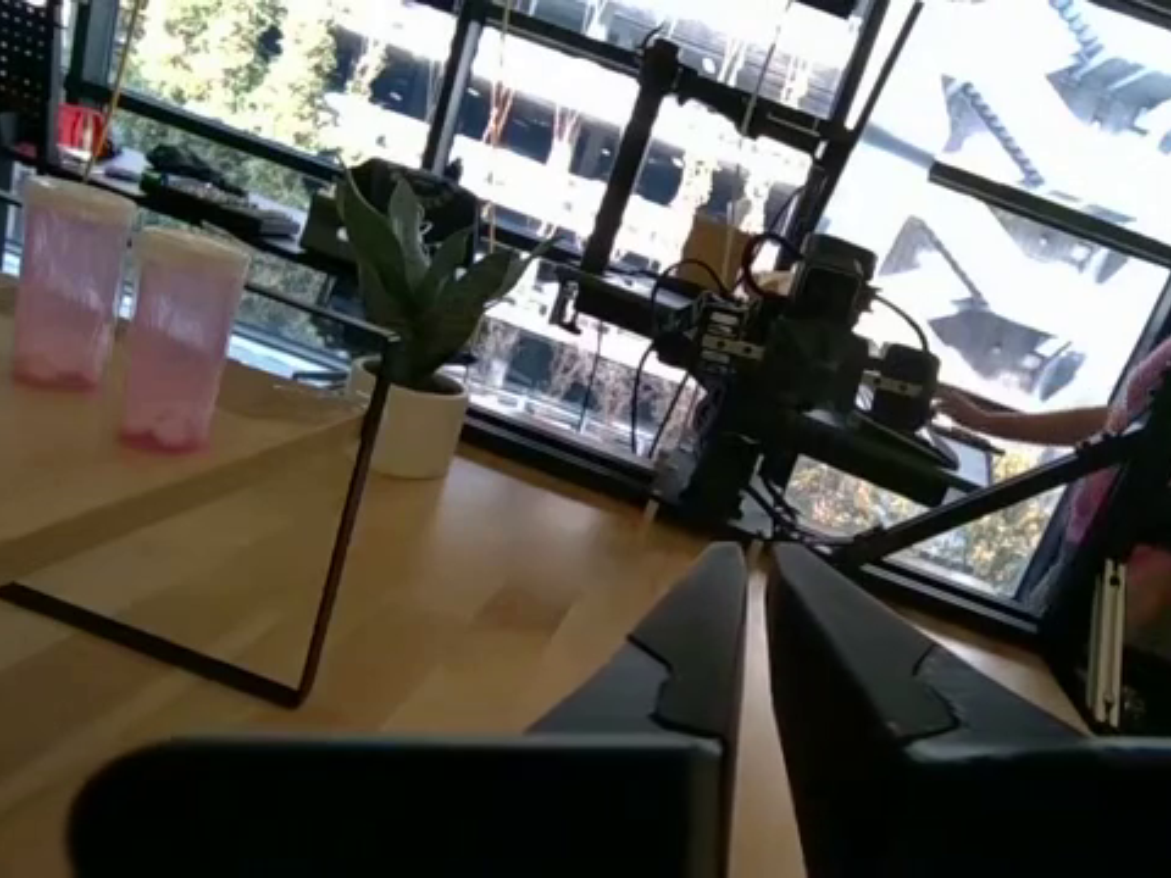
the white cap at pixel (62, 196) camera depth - 23.0 centimeters
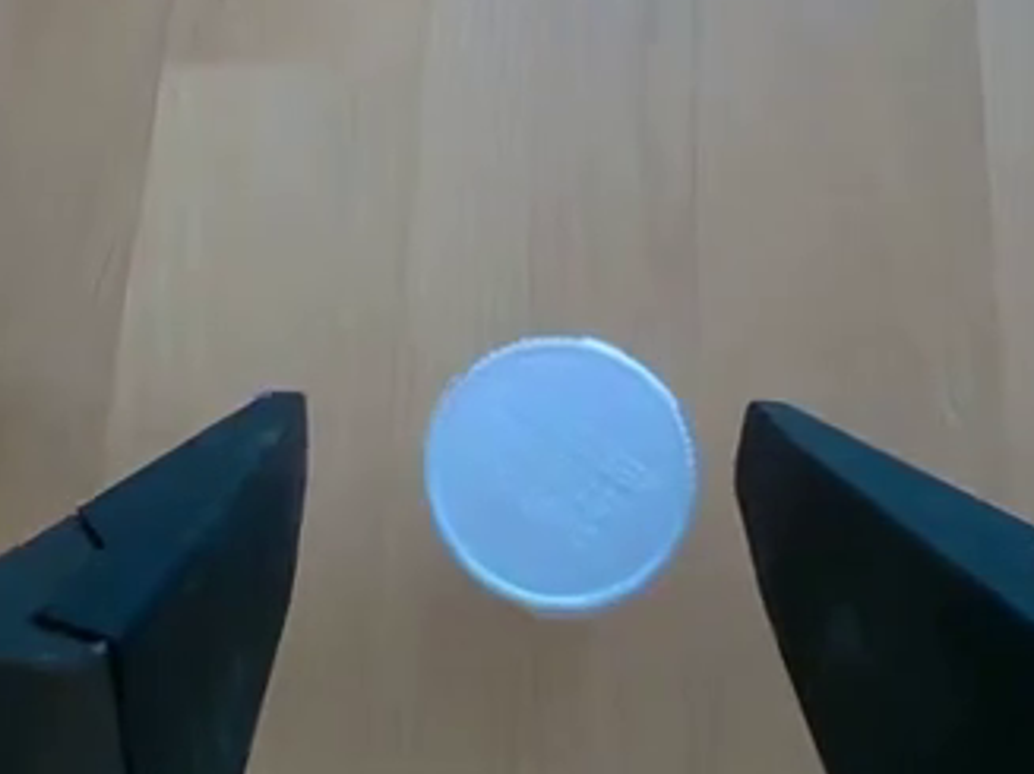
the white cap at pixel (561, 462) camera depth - 9.8 centimeters
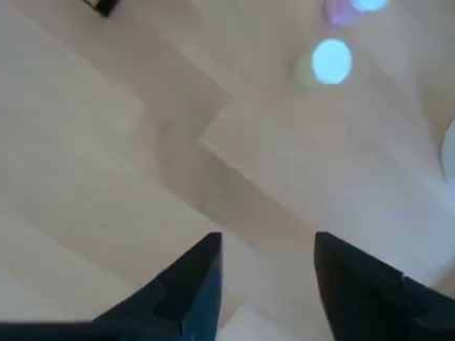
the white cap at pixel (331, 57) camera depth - 21.3 centimeters
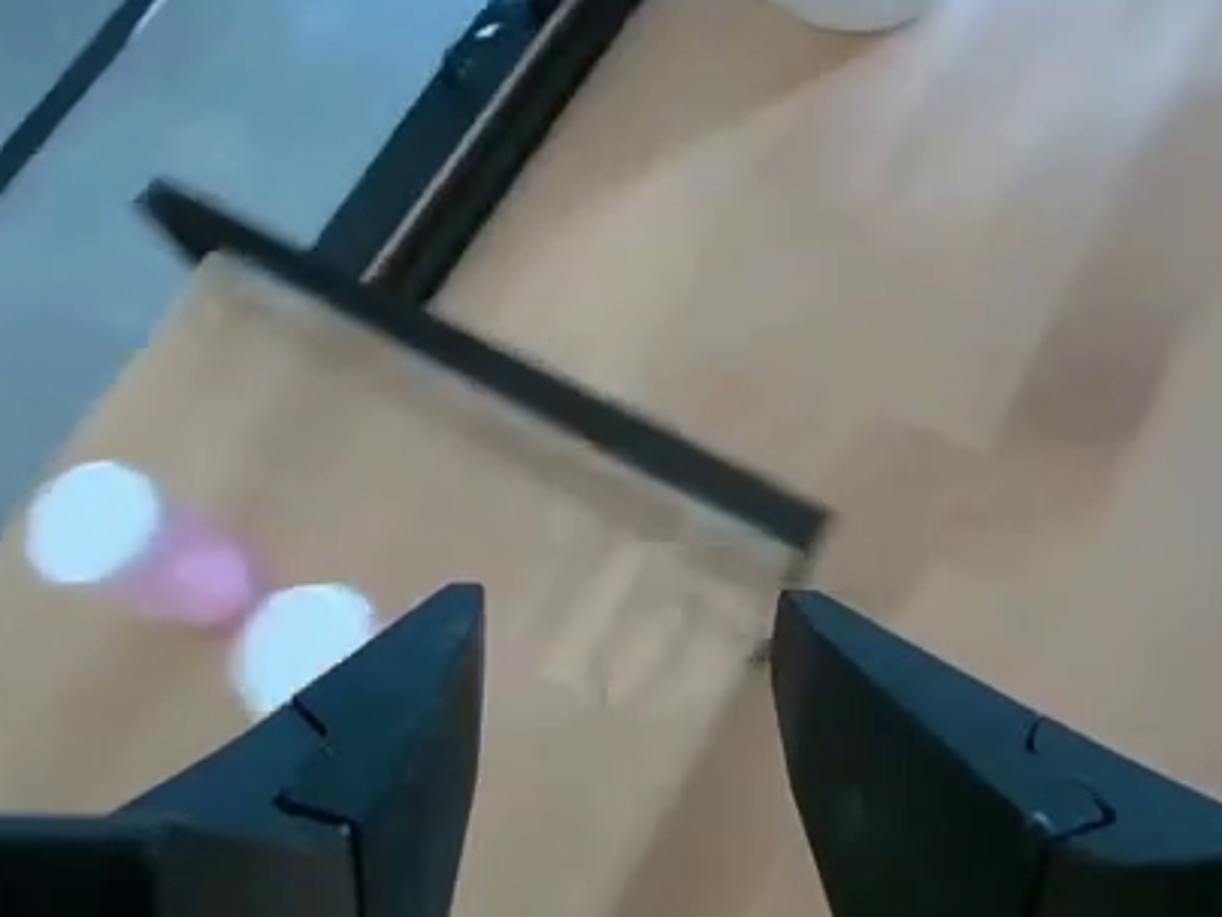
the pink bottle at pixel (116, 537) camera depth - 20.3 centimeters
